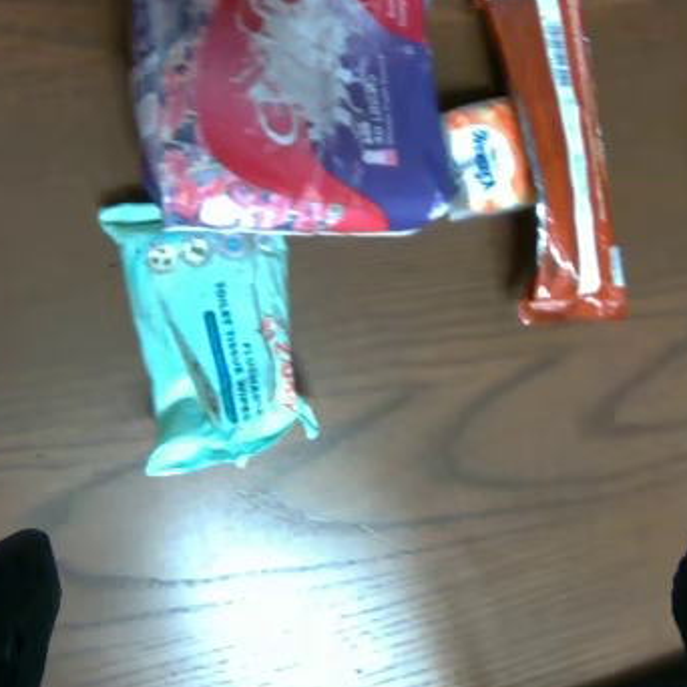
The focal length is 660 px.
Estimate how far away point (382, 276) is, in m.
0.332
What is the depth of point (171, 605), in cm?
32.2
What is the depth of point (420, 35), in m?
0.266
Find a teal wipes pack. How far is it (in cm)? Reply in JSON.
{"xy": [203, 276], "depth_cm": 28.1}
